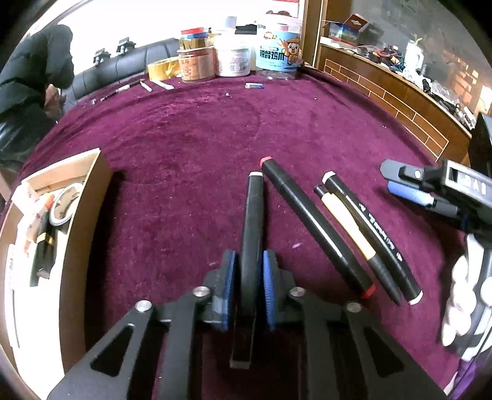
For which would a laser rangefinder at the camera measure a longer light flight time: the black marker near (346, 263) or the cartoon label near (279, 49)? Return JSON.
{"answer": "the cartoon label"}
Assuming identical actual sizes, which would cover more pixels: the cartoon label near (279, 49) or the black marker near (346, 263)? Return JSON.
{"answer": "the black marker"}
